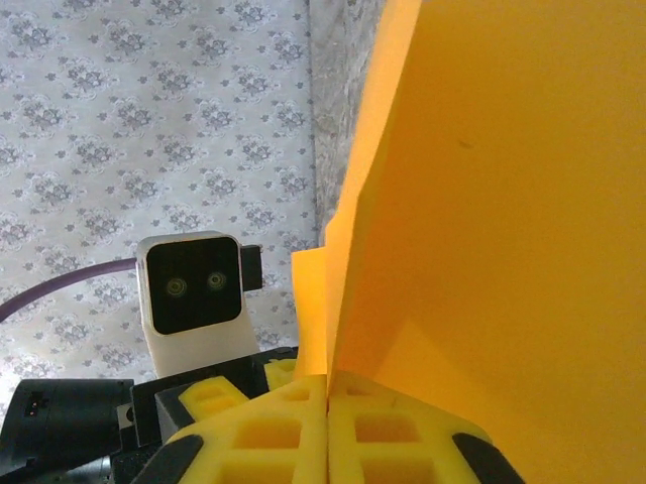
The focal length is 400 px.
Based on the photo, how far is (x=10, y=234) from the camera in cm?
60.1

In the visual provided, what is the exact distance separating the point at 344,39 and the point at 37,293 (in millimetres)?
587

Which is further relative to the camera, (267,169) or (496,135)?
(267,169)

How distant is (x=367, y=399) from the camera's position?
0.247 feet

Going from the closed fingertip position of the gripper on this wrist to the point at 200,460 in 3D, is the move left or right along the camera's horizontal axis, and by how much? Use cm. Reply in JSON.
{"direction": "left", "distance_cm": 1.9}

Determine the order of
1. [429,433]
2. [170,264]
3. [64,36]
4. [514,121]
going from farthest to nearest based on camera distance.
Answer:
1. [64,36]
2. [170,264]
3. [514,121]
4. [429,433]

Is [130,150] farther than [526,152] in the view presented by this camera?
Yes

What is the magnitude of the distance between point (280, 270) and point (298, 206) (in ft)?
0.406

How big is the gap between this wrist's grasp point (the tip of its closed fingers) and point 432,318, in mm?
38

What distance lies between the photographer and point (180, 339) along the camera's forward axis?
18.3 cm

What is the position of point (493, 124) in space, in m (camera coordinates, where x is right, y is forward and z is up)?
(0.048, 0.111, 0.034)

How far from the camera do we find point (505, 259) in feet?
0.364

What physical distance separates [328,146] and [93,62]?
387 mm

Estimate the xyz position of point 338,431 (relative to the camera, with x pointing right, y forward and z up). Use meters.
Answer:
(0.002, 0.065, -0.031)

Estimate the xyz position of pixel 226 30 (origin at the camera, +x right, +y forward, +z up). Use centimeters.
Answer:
(-16.2, 64.9, 35.2)

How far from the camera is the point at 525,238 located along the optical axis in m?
0.110

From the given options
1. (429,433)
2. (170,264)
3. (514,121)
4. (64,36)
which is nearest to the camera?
(429,433)

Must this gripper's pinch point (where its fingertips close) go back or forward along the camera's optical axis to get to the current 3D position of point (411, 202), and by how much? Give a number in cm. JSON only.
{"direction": "forward", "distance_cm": 1.9}

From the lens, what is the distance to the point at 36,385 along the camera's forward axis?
21.5 centimetres

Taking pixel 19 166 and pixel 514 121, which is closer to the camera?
pixel 514 121

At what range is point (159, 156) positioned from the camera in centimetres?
64.7

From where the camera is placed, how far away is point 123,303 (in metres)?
0.654

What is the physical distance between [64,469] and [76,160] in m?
0.546

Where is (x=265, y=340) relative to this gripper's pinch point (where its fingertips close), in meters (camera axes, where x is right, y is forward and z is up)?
(-0.111, 0.647, -0.149)

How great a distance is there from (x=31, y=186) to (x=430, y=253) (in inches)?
27.22

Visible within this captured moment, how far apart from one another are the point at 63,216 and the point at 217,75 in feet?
1.105

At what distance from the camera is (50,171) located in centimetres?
60.6
